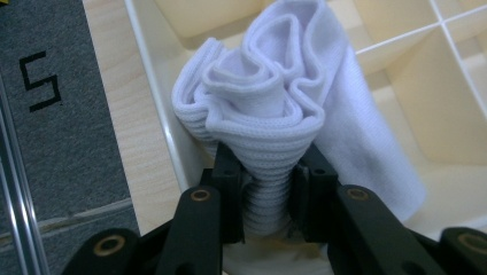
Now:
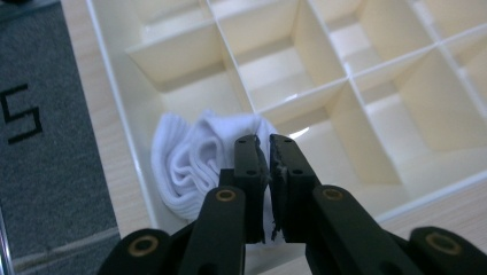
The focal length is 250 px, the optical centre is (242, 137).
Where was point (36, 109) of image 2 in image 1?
[54, 77]
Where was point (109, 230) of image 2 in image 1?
[126, 200]
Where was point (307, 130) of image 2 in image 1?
hidden
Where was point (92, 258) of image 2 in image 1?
[110, 225]
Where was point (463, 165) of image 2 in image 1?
out of view
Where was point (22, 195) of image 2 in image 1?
[44, 162]
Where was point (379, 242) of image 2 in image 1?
on the gripper
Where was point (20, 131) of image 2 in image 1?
[39, 99]
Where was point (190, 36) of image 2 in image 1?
out of view
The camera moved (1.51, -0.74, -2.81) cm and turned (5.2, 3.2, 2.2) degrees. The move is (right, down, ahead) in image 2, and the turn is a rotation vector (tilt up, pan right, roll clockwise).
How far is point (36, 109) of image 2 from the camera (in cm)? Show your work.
Same point in image 1: (54, 77)
Lens distortion: small
With the camera's turn undone = (54, 77) rotated by (-5.2, -3.2, -2.2) degrees = (33, 106)
Parallax in x = 33 - 36 = -3 px, too small to triangulate
Depth ~ 87.7 cm
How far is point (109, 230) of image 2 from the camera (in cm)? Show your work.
Same point in image 1: (126, 200)
Lens distortion: small
With the camera's turn undone = (126, 200) rotated by (-5.2, -3.2, -2.2) degrees = (108, 232)
Parallax in y = 232 - 230 = 2 px, too small to triangulate
Depth ~ 78.8 cm
